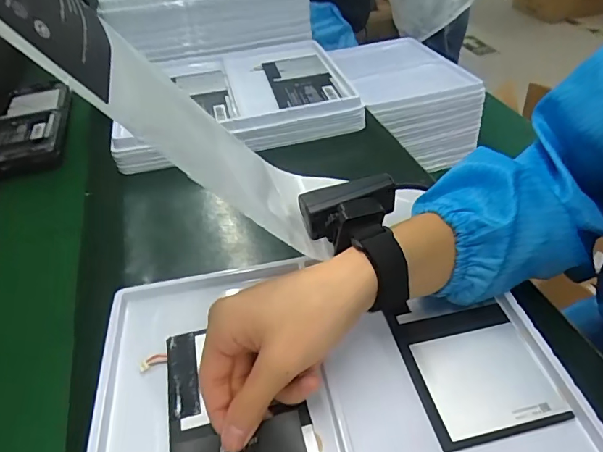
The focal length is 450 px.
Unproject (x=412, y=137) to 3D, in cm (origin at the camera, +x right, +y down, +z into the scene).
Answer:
(21.0, -16.7, 83.9)

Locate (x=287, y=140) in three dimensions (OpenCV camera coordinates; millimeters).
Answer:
(-18, -113, 592)

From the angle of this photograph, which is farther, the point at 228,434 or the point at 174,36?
the point at 174,36

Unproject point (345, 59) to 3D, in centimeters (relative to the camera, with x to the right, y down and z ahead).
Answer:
(9.6, -36.1, 96.3)

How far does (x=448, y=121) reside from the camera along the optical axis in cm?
84.0

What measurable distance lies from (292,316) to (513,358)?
179mm

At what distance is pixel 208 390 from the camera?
28.7cm

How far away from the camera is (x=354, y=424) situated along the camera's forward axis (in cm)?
29.3

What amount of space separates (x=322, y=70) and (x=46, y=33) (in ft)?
1.808

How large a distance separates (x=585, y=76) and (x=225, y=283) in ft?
1.069

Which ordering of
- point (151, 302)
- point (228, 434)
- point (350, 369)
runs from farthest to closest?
point (151, 302) > point (350, 369) > point (228, 434)

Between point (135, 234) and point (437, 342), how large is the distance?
320mm

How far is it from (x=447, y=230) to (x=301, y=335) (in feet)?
0.432

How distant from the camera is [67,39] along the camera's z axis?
168 millimetres

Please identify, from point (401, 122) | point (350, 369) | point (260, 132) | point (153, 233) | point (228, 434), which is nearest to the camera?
point (228, 434)

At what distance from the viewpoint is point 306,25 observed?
758mm

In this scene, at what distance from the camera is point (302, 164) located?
621 millimetres

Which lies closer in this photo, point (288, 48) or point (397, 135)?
point (288, 48)

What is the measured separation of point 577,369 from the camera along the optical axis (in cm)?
33.8

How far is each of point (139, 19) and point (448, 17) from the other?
1.069 meters

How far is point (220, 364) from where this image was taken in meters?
0.289

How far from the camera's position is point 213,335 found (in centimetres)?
28.2
